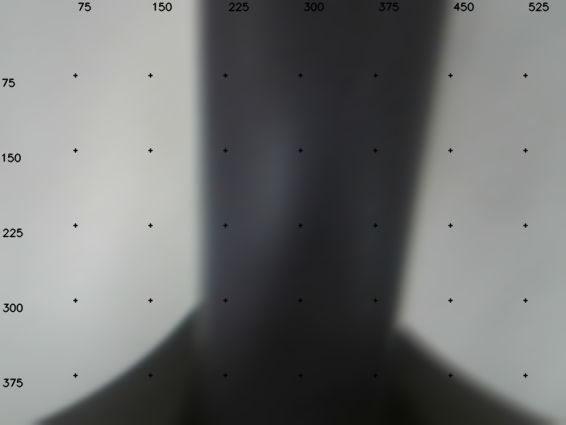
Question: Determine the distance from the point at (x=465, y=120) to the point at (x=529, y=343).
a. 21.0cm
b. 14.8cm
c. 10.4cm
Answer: b.

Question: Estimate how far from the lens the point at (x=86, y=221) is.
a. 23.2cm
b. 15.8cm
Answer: a.

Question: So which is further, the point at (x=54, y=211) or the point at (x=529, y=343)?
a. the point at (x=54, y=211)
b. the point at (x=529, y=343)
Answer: b.

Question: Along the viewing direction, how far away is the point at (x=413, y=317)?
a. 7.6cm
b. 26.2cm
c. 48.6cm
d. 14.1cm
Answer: b.

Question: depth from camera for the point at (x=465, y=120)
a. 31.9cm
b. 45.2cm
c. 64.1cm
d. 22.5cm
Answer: d.

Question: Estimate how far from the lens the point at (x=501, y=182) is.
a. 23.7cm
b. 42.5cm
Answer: a.

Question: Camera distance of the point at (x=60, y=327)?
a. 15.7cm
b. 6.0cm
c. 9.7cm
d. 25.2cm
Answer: d.

